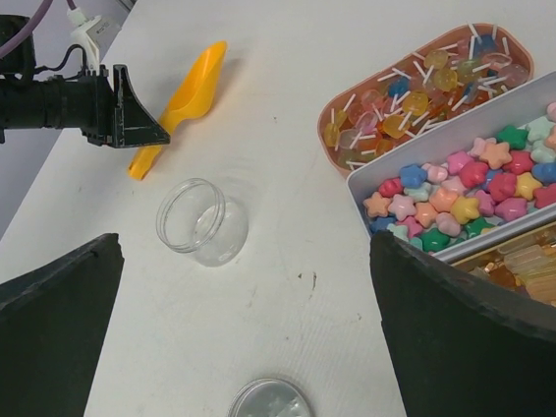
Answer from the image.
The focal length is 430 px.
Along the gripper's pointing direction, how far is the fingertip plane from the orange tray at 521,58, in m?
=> Around 0.230 metres to go.
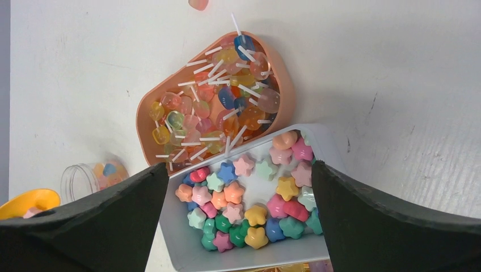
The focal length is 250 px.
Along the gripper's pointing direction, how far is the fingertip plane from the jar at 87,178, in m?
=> Around 0.093 metres to go.
